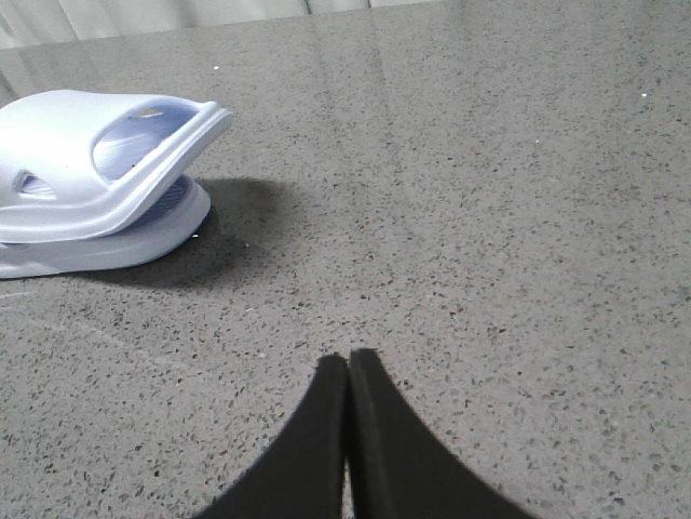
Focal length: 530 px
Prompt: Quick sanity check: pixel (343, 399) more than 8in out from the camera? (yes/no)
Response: no

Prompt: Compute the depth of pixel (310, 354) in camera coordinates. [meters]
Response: 0.240m

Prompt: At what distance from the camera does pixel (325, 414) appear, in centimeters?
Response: 8.7cm

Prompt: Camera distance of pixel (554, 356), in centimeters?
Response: 21.0cm

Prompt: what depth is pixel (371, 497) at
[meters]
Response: 0.067m

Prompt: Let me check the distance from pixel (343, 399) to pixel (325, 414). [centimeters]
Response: 0.6cm

